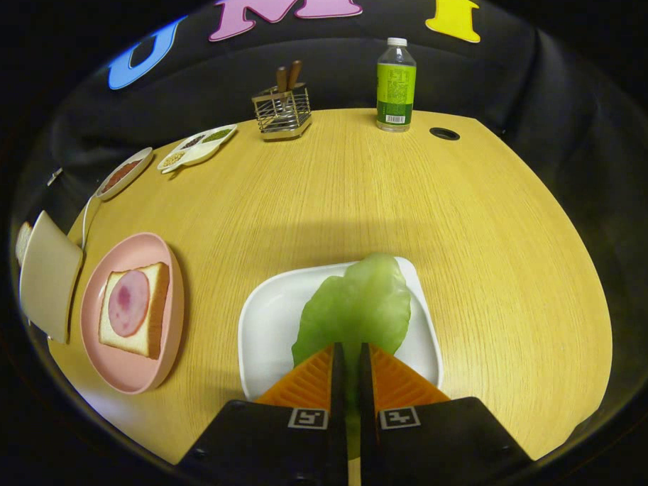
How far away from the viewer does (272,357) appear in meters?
0.15

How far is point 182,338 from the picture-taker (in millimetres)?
165

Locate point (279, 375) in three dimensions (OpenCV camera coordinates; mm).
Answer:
(-35, 106, 138)

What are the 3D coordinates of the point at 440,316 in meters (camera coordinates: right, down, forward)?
(0.086, 0.063, 0.151)

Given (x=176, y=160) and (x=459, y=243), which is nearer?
(x=459, y=243)

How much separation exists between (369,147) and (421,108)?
385 mm

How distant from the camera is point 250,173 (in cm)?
32.4

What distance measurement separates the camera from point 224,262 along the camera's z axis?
21.5 cm

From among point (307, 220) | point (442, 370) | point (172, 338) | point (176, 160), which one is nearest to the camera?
point (442, 370)

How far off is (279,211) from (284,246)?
0.06 metres

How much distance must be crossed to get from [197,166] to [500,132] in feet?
2.97

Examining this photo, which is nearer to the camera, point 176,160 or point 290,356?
point 290,356

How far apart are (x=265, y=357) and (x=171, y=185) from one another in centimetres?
39.5

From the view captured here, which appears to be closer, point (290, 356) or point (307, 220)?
point (290, 356)

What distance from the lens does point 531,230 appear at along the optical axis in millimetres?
190

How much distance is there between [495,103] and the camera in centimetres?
44.0

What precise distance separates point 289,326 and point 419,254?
12.9cm

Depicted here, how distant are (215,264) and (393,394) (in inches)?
7.92

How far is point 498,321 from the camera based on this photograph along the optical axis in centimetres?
13.6

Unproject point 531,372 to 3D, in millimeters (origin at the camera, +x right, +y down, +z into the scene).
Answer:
(160, 117, 96)

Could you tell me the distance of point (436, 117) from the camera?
417 mm

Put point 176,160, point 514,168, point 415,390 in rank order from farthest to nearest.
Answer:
point 176,160, point 514,168, point 415,390

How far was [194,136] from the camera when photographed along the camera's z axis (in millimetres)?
469
